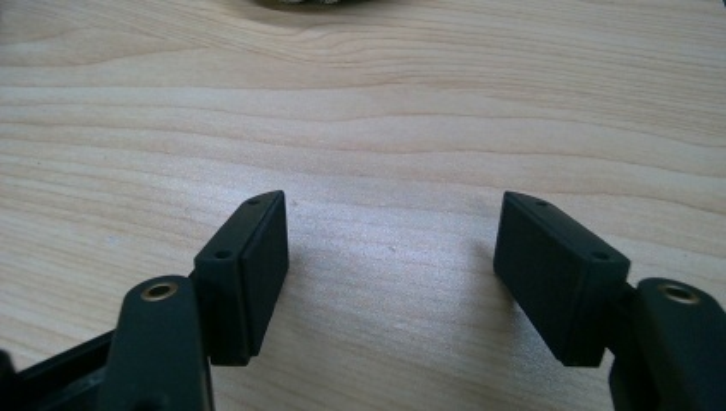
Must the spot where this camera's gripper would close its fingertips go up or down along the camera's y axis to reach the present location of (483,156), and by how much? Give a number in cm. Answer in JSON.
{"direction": "up", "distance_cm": 2.3}

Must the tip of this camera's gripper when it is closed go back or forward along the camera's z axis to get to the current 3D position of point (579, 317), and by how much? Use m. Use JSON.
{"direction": "back", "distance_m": 0.045}

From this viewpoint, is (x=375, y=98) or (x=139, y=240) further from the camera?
(x=375, y=98)

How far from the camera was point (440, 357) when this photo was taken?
98 mm

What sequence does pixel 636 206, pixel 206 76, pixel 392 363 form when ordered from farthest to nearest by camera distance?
pixel 206 76
pixel 636 206
pixel 392 363

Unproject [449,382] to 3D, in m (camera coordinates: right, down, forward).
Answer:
(0.022, 0.046, 0.095)

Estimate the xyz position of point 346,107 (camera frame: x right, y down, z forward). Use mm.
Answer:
(-6, -36, 137)

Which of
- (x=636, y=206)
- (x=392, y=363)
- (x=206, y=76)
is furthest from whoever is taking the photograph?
(x=206, y=76)

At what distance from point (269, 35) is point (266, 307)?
123 mm

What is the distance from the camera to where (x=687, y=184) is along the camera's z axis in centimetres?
12.4

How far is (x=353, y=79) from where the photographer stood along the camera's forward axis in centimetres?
14.4

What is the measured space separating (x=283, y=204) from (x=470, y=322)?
6.0 centimetres

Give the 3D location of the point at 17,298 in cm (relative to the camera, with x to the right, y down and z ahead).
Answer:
(-9.8, 2.7, 10.5)

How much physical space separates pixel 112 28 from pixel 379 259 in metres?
0.15

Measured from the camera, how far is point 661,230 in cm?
11.6

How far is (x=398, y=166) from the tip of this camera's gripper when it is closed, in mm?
24

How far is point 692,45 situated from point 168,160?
0.696 feet

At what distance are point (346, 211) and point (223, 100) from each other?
0.216 feet

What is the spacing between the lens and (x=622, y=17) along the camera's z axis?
0.16 metres

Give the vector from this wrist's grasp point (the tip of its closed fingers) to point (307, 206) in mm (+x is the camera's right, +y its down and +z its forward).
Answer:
(-26, -6, 6)

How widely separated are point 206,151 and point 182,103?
2.6cm

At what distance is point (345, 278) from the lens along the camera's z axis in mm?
108

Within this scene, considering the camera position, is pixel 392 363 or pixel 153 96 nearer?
pixel 392 363

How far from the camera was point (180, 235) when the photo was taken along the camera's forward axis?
0.11 meters

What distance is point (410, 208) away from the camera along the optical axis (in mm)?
119

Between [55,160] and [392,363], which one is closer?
[392,363]

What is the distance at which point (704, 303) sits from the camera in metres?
0.06
